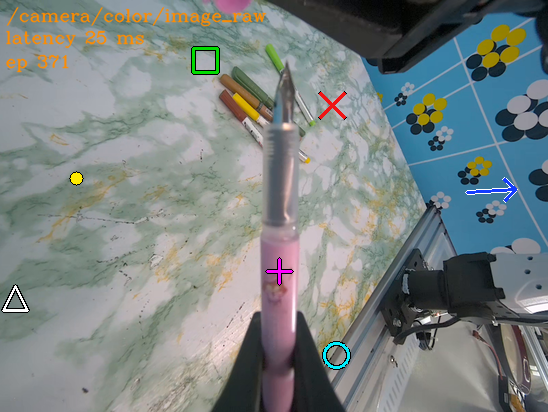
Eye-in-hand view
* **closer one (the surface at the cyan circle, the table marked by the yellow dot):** table marked by the yellow dot
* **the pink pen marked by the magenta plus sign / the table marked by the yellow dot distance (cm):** 21
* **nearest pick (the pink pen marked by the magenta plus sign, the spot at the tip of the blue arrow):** pink pen marked by the magenta plus sign
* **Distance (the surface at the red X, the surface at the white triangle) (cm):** 48
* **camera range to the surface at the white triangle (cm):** 16
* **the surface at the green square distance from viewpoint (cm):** 29
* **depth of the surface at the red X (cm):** 45
